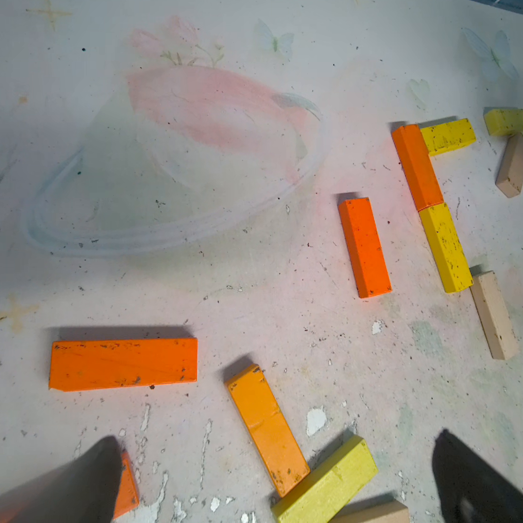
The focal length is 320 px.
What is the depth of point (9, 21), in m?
0.23
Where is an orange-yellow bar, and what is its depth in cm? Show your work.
Location: (268, 427)
Edges: (241, 372), (296, 484)
Apparent size = √((296 − 241)² + (484 − 372)²) = 125 px
True size ≈ 8.9 cm
Depth = focal length × true size / apparent size = 320 × 8.9 / 125 = 22.8 cm
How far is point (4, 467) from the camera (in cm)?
18.9
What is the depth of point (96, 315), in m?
0.22
